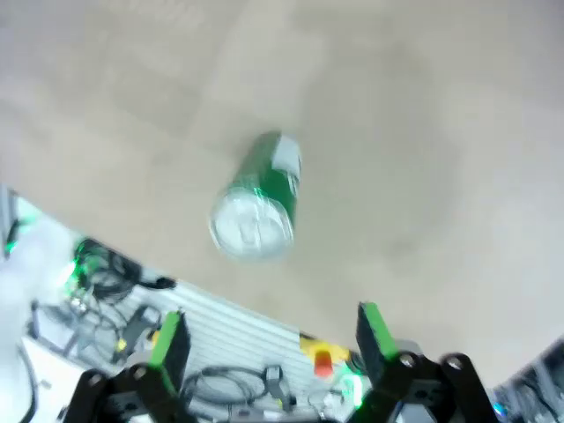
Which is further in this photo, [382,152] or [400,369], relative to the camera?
[382,152]

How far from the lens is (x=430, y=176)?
0.306 m

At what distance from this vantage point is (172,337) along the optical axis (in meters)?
0.112

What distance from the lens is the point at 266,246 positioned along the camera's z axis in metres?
0.200

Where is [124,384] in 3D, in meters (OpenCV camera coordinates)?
(-0.050, 0.052, 0.083)

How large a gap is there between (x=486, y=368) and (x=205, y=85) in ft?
2.214

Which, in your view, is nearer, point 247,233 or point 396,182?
point 247,233

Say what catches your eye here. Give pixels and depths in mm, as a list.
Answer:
- can [256, 198]: 185 mm

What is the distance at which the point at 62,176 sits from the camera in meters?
0.333

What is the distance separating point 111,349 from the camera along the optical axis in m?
0.684

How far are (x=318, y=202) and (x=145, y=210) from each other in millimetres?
199

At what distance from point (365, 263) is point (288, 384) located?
0.533 metres

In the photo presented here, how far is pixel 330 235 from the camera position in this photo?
1.158 ft

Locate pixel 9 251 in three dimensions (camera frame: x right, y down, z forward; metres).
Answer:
(-0.526, 0.062, 0.450)

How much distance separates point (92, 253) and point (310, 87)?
50.7 centimetres

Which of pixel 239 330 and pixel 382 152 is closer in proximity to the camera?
pixel 382 152

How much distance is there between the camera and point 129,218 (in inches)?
14.14

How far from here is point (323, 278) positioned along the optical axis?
1.266ft
